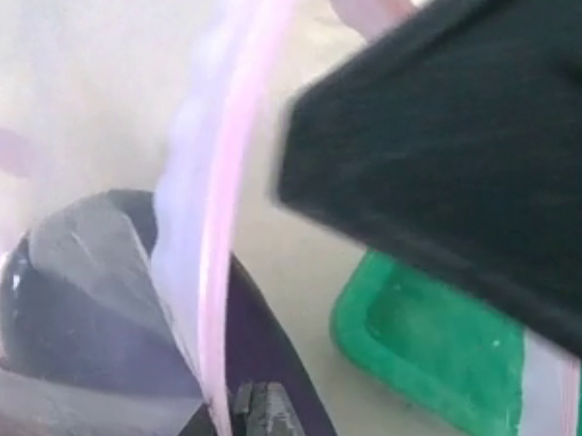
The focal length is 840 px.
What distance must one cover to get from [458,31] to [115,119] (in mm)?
307

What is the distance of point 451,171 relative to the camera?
78 millimetres

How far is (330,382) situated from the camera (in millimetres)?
351

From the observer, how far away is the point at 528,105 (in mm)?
73

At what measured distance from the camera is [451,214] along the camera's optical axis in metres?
0.079

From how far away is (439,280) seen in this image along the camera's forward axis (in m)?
0.080

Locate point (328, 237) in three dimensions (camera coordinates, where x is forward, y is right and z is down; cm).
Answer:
(36.8, 1.7, 0.9)

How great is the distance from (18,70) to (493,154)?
1.087 ft

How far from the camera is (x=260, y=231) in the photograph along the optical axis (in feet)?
1.201

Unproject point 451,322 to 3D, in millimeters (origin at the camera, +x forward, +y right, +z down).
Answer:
(347, 67, 44)

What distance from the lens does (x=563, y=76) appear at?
0.071 meters

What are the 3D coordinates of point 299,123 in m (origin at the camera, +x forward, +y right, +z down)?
(0.089, 0.001, -0.010)

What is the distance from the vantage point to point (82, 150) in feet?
1.195

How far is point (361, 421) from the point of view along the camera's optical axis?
1.144 ft

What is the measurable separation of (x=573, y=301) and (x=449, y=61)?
0.024 meters
